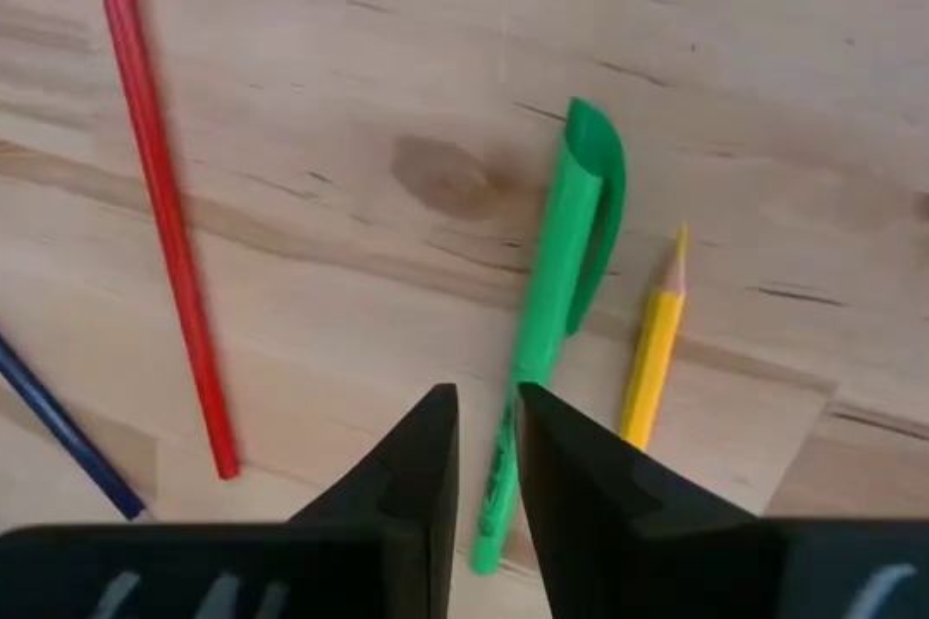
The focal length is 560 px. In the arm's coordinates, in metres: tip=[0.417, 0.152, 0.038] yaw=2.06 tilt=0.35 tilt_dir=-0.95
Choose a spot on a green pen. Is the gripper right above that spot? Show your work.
Green pen: at (541, 293)
Going straight down, the gripper lands at: (527, 339)
Gap right in the picture: about 0.003 m
Gap up in the picture: about 0.012 m
Picture right, in the arm's axes = (cos(yaw), sin(yaw)) = (cos(2.06), sin(2.06)) = (-0.470, 0.883)
Picture up, in the arm's axes = (-sin(yaw), cos(yaw)) = (-0.883, -0.470)
Move = gap right * picture right + gap up * picture up = 0.003 * (-0.470, 0.883) + 0.012 * (-0.883, -0.470) = (-0.012, -0.003) m
Goal = tip + move = (0.417, 0.152) + (-0.012, -0.003) = (0.405, 0.149) m
Distance to move = sqrt((-0.012)^2 + (-0.003)^2) = 0.012 m
Lined up (within 0.02 m)? 0.012 < 0.02, so yes
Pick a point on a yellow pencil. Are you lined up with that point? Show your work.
Yellow pencil: at (652, 363)
Going straight down, the gripper lands at: (527, 339)
Gap right in the picture: about 0.029 m
Gap up in the picture: about -0.004 m
Picture right, in the arm's axes = (cos(yaw), sin(yaw)) = (cos(2.06), sin(2.06)) = (-0.470, 0.883)
Picture up, in the arm's axes = (-sin(yaw), cos(yaw)) = (-0.883, -0.470)
Move = gap right * picture right + gap up * picture up = 0.029 * (-0.470, 0.883) + (-0.004) * (-0.883, -0.470) = (-0.010, 0.027) m
Goal = tip + move = (0.417, 0.152) + (-0.010, 0.027) = (0.407, 0.179) m
Distance to move = sqrt((-0.010)^2 + 0.027^2) = 0.029 m
Lined up (within 0.02 m)? 0.029 >= 0.02, so no
